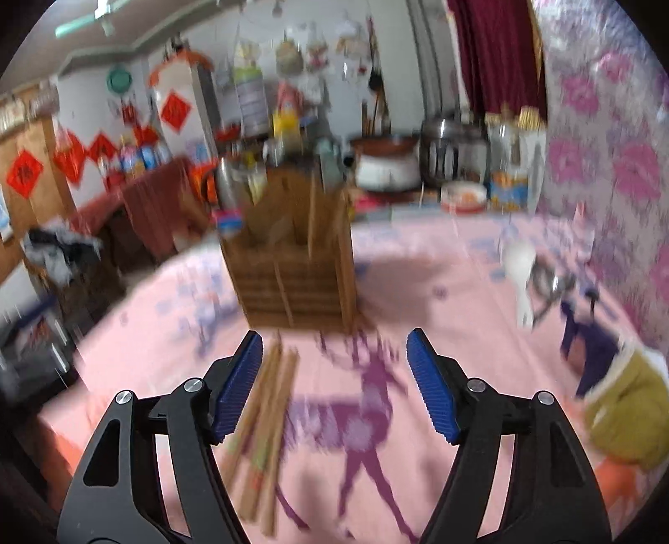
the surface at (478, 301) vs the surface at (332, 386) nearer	The surface at (332, 386).
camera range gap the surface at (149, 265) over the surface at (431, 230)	1344 millimetres.
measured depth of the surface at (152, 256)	1547 millimetres.
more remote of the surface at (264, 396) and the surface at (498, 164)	The surface at (498, 164).
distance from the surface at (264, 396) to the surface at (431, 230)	434 millimetres.
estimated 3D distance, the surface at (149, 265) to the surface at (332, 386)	2286 millimetres.
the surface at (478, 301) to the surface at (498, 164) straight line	430 millimetres.
